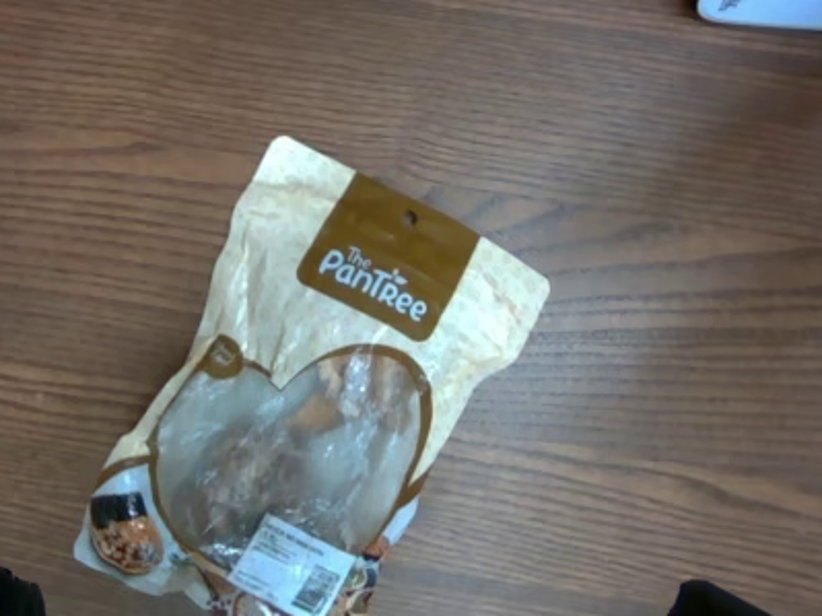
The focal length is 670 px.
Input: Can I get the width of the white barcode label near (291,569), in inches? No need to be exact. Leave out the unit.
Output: 2
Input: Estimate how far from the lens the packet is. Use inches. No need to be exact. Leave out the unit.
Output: 12
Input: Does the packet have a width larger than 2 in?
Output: Yes.
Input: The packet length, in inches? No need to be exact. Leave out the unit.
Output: 9
